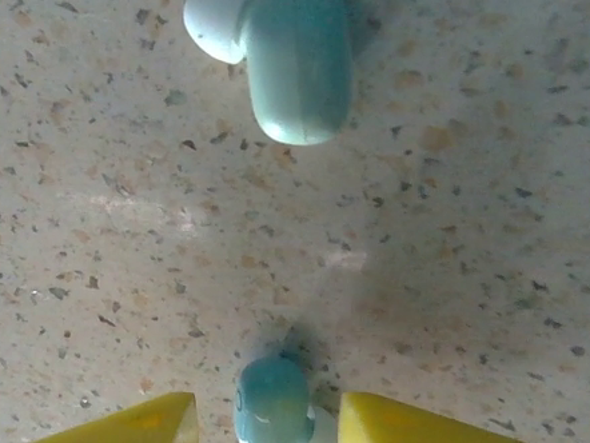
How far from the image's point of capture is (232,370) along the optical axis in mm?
112

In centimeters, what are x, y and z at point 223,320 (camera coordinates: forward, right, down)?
(10.6, -1.5, 2.0)

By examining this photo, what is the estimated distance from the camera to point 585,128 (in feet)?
0.26

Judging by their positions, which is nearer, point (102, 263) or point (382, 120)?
point (382, 120)

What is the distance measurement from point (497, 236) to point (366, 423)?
37mm

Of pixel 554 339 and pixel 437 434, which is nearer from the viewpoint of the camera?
pixel 437 434

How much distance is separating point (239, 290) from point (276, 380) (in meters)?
0.02

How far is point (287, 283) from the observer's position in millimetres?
99

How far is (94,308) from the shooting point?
0.364 feet

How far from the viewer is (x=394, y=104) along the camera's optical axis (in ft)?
0.26

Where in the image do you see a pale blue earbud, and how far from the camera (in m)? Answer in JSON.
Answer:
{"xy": [268, 402], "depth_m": 0.100}

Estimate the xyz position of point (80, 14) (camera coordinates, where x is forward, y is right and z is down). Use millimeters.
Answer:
(81, -34, -33)

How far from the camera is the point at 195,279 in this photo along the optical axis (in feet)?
0.34

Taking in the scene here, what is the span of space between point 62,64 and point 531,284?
0.288ft

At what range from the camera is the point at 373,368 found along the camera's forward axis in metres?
0.11

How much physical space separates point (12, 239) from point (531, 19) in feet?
0.33

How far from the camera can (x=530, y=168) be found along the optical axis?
0.268 feet
